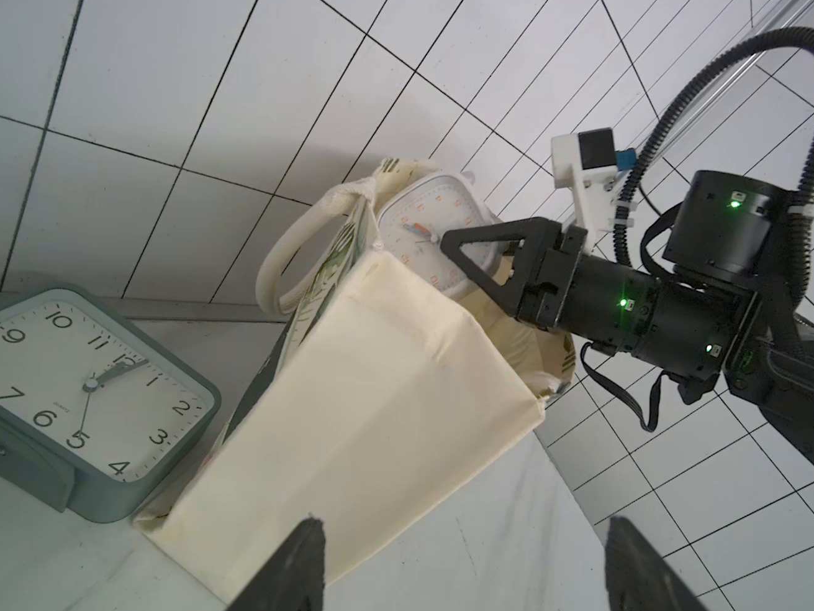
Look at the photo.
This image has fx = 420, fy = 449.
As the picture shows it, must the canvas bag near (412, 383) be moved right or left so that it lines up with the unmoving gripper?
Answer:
right
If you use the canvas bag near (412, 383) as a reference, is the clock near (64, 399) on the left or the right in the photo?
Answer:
left
